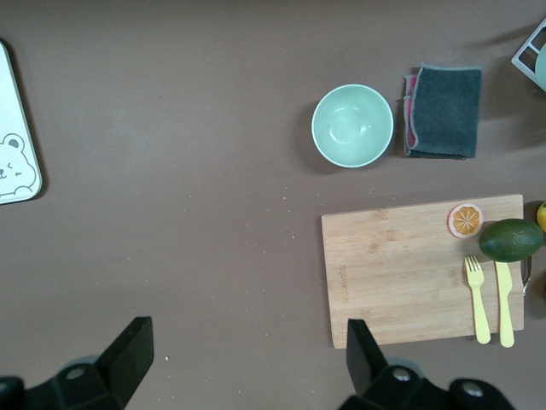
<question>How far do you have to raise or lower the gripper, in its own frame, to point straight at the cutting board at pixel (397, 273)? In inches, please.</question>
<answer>3.9 down</answer>
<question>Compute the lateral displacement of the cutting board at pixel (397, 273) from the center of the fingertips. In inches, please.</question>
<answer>8.6 to the right</answer>
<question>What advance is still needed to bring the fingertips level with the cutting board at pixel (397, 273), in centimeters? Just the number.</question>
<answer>37.9</answer>
